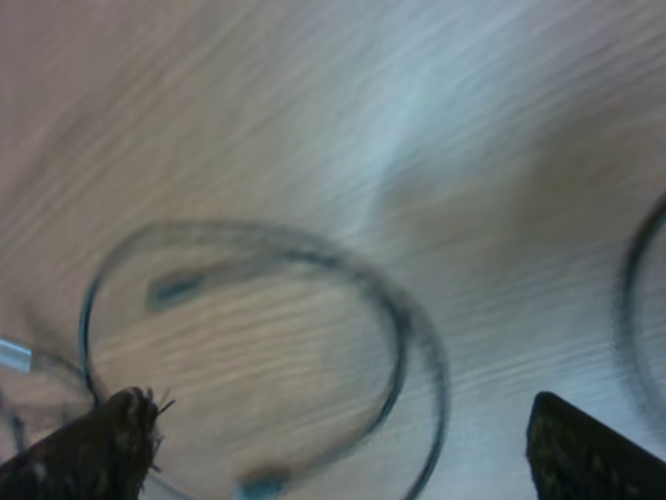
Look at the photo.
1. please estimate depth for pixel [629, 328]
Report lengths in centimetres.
18.3
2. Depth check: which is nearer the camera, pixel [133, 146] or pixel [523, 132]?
pixel [523, 132]
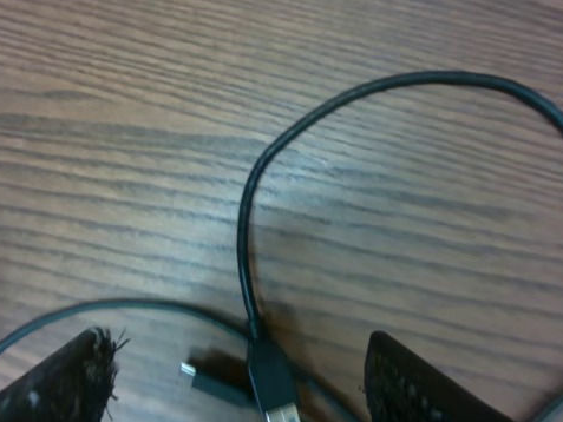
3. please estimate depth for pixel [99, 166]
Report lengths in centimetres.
16.7
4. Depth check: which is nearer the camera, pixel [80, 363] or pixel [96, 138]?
pixel [80, 363]
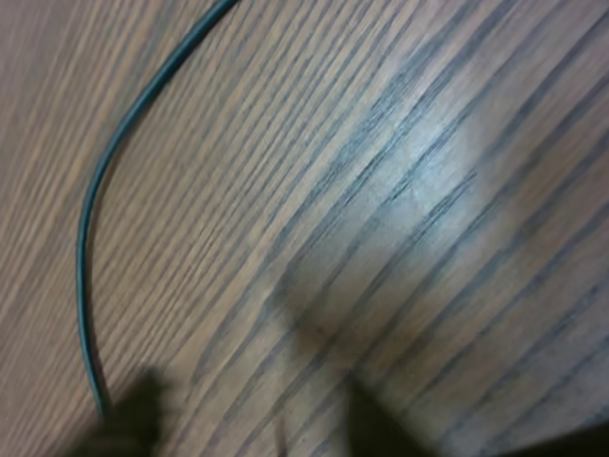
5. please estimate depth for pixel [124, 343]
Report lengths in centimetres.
17.6
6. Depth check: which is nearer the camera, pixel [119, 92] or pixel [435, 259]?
pixel [435, 259]
